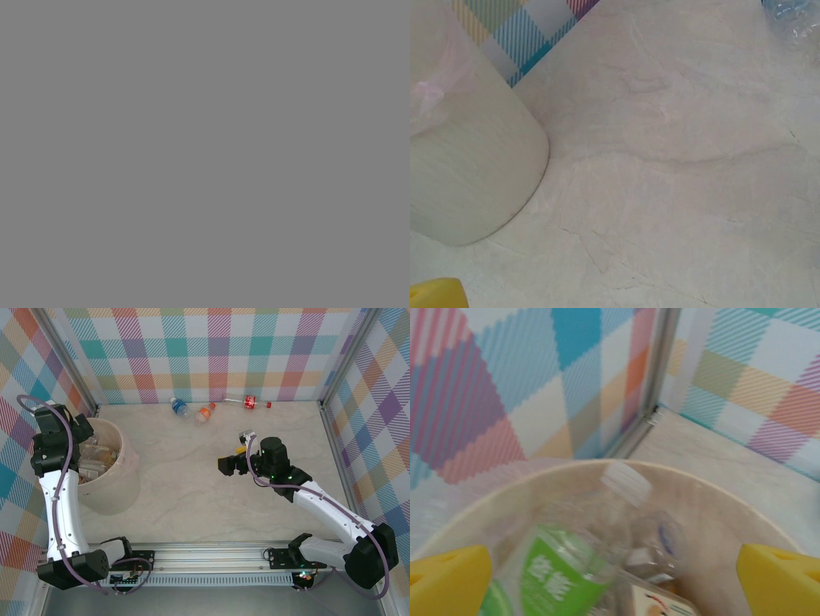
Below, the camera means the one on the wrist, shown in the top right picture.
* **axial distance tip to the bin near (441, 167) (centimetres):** 28
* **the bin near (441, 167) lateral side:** left
